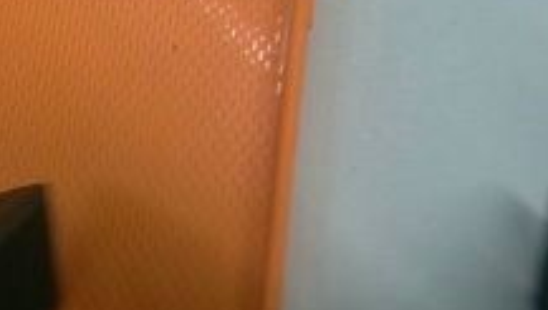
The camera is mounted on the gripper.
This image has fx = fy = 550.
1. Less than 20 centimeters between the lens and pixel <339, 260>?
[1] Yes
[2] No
1
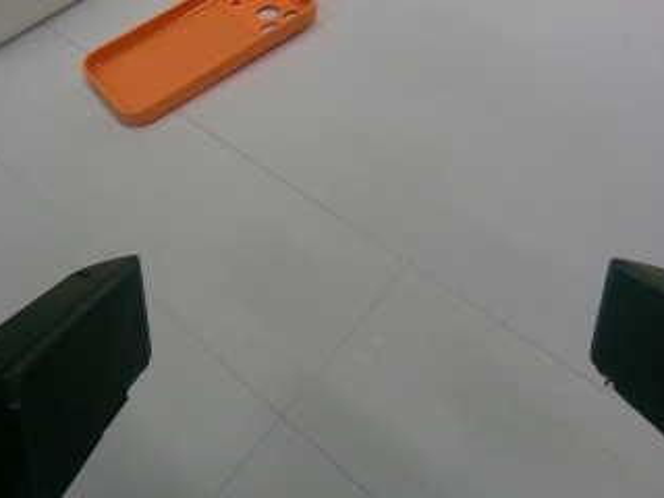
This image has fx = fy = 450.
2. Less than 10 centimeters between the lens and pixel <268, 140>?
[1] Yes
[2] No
2
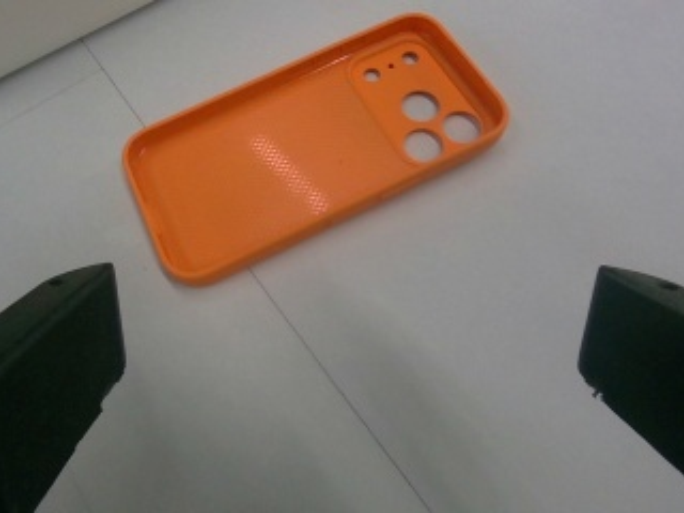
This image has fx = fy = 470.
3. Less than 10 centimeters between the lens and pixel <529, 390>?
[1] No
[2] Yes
1
